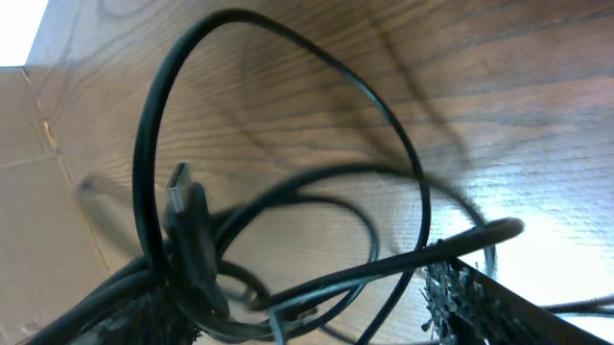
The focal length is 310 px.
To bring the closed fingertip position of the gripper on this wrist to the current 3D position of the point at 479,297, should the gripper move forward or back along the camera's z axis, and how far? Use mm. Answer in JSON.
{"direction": "back", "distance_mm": 27}

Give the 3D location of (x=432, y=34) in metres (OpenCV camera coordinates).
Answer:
(0.072, -0.077, 0.173)

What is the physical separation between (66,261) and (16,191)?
0.661 ft

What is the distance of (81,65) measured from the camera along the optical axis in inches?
20.07

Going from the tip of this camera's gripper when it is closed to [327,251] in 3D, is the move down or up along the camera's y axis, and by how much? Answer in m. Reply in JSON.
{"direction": "down", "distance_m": 0.037}

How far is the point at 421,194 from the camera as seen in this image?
207 millimetres

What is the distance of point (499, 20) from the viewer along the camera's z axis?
0.15 meters

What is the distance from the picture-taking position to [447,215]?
0.20 meters

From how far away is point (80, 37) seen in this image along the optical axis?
0.48 m

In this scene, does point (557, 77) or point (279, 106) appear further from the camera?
point (279, 106)

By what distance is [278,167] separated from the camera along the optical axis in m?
0.28

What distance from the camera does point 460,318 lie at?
69 mm

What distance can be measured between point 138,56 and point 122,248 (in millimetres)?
476

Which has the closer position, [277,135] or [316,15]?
[316,15]

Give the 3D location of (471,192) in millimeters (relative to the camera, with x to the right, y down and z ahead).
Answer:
(101, 13, 186)

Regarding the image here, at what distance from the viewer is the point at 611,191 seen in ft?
0.48

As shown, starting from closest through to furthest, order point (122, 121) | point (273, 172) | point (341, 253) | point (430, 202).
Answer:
point (430, 202)
point (341, 253)
point (273, 172)
point (122, 121)

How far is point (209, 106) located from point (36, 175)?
699 mm

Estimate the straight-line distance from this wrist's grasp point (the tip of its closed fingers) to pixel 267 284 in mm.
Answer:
283

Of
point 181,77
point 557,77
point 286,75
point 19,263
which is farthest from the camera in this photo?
point 19,263

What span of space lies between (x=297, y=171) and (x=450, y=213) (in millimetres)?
126

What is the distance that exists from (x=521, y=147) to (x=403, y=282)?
129 mm

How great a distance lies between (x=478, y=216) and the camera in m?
0.19

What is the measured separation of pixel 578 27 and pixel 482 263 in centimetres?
13.5

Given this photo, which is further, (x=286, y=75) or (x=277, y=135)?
(x=277, y=135)

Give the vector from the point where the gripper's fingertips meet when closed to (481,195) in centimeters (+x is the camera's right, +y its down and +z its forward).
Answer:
(10.5, -2.1, 8.9)

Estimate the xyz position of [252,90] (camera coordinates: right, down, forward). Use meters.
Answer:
(-0.045, -0.071, 0.276)
